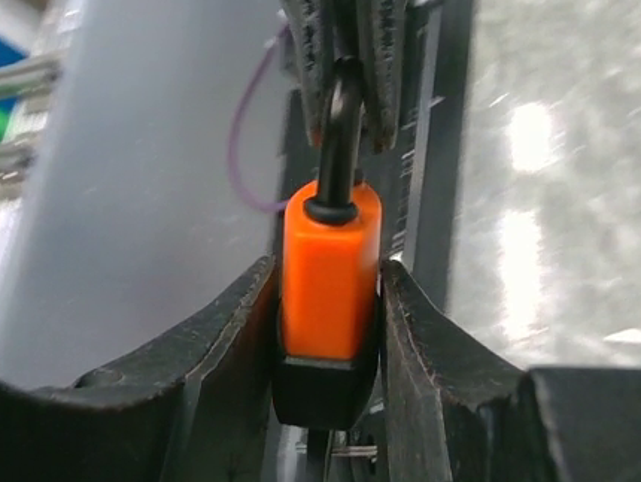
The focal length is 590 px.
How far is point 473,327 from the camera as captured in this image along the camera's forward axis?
15.43 inches

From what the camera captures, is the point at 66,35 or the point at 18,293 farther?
the point at 66,35

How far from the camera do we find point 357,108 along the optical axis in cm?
11.1

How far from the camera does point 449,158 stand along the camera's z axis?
17.26 inches

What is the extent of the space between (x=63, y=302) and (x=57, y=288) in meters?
0.022

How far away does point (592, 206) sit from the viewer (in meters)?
0.371

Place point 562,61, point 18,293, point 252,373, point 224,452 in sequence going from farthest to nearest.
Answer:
point 18,293, point 562,61, point 252,373, point 224,452

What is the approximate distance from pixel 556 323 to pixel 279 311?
292mm

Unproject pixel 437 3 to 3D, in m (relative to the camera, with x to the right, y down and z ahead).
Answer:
(0.100, -0.203, 0.486)

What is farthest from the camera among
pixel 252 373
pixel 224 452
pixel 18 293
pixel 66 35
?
pixel 66 35

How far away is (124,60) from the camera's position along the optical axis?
27.02 inches

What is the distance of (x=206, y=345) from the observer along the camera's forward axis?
0.300 ft

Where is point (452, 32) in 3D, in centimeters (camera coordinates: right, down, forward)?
(10.9, -17.2, 46.8)

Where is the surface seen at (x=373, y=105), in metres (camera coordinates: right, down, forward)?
(0.010, -0.026, 0.113)

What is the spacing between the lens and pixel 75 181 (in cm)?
66.8

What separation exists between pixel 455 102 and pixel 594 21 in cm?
11.4

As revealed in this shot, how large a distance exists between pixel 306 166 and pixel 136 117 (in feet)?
0.818

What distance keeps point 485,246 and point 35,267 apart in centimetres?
50.2

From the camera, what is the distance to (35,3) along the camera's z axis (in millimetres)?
2282

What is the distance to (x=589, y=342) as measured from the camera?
352 millimetres

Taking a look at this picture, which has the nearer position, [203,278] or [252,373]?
[252,373]

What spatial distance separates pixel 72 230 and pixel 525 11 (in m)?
0.503

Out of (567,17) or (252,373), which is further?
(567,17)
